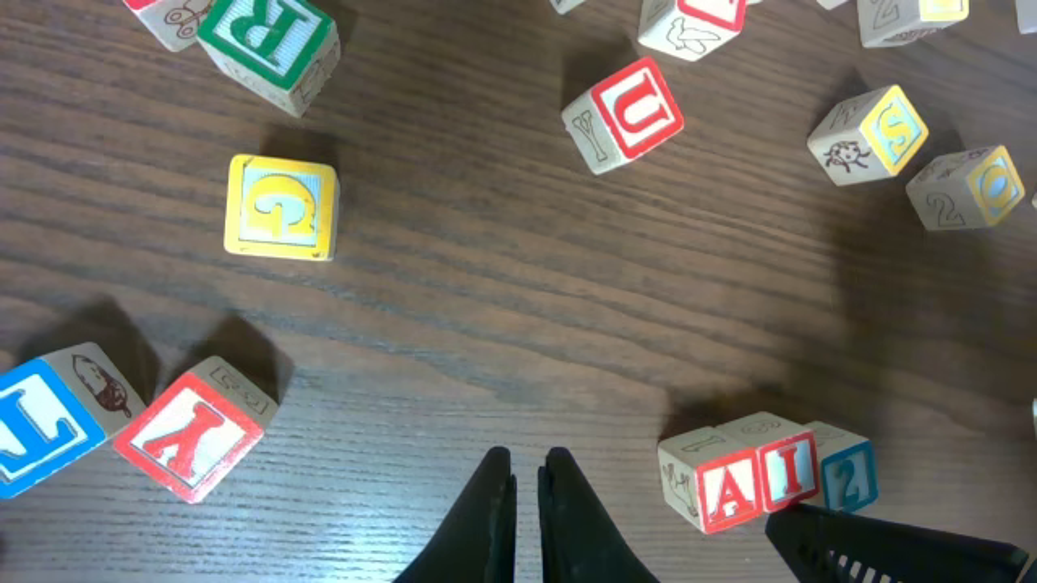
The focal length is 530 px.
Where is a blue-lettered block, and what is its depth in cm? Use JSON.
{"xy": [70, 402], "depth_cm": 14.8}
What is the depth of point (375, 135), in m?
0.196
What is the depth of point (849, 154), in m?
0.238
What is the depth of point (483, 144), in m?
0.208
